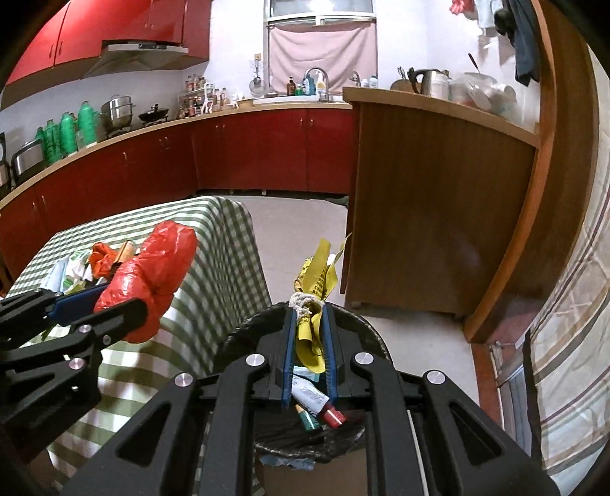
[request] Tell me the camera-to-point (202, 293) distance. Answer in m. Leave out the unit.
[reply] 0.26
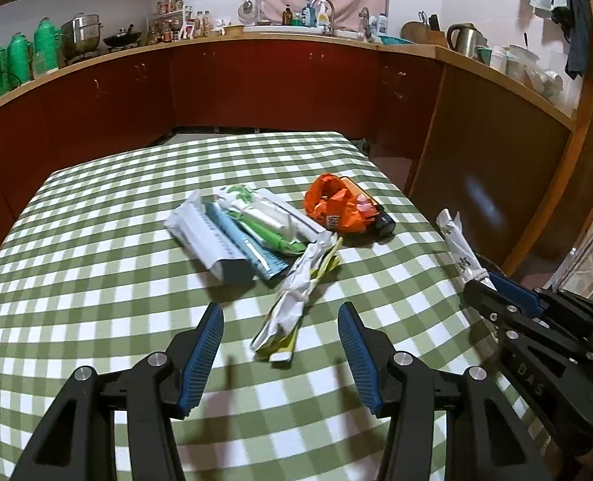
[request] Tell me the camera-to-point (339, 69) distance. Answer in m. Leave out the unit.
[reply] 1.40
